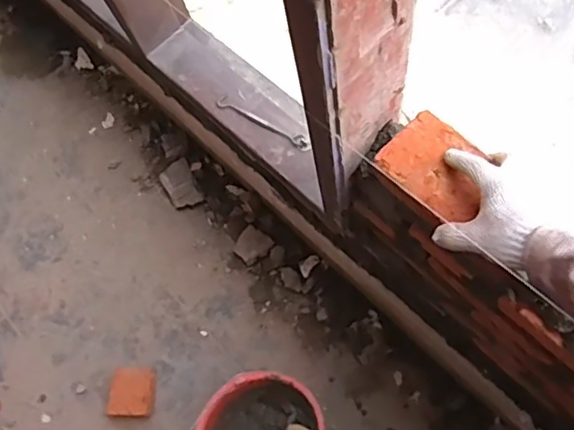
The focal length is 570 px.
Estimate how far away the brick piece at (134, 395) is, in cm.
129.0
